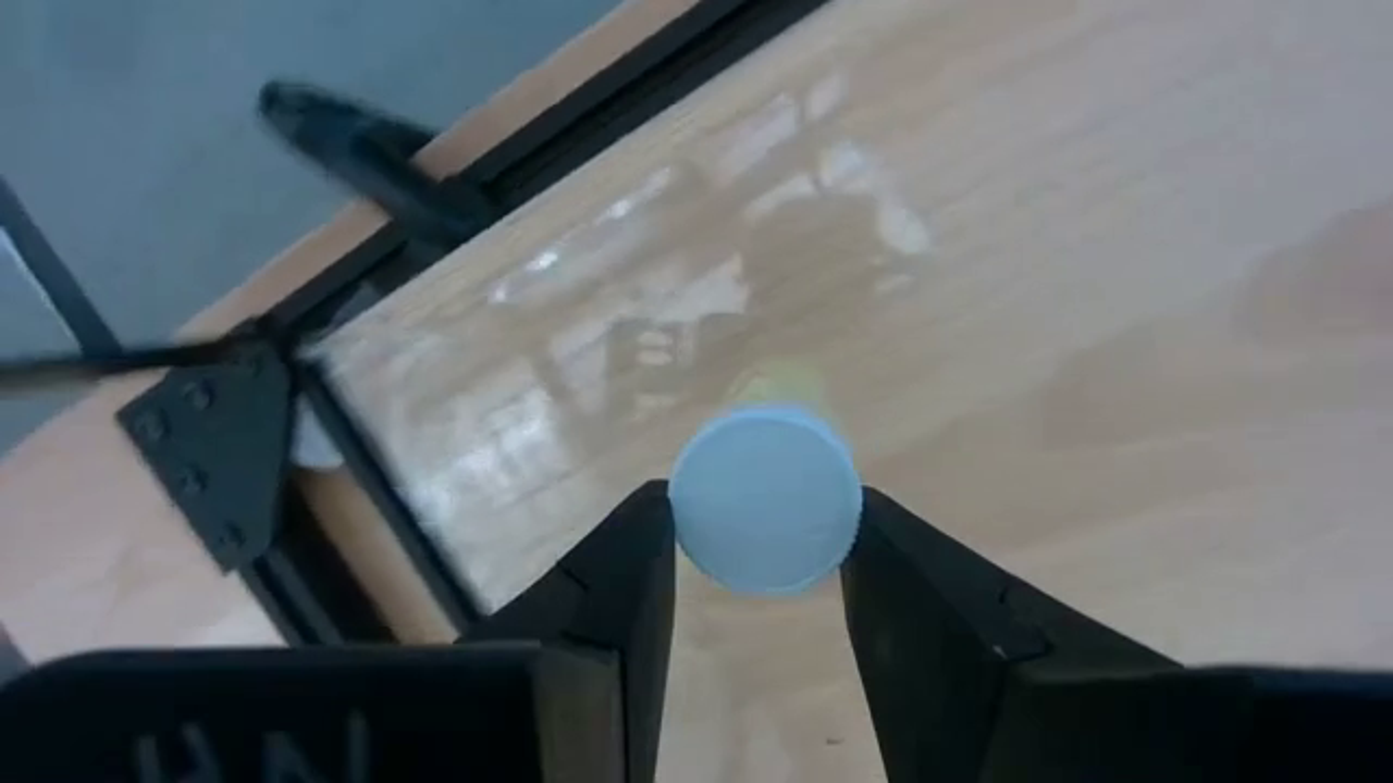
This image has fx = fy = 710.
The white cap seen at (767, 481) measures 25 millimetres across.
